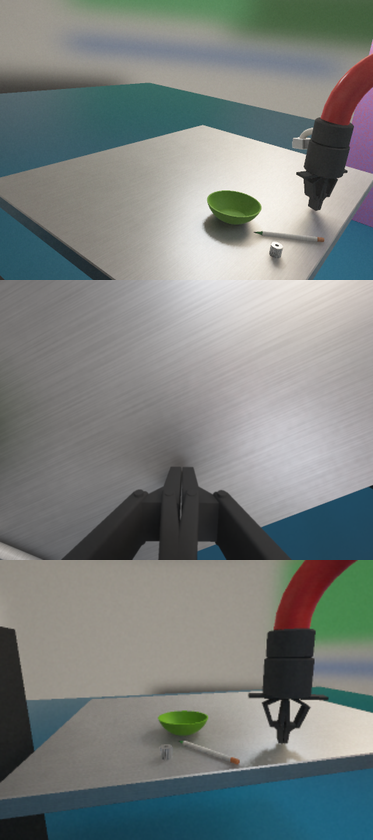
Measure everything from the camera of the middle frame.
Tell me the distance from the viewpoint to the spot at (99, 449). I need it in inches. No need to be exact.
approx. 5 in

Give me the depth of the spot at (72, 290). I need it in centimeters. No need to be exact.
approx. 10 cm

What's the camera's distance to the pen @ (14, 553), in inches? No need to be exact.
approx. 5 in

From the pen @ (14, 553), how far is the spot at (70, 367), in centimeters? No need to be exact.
approx. 15 cm

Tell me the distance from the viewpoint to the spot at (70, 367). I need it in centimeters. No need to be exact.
approx. 11 cm

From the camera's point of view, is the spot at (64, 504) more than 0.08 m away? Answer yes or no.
yes

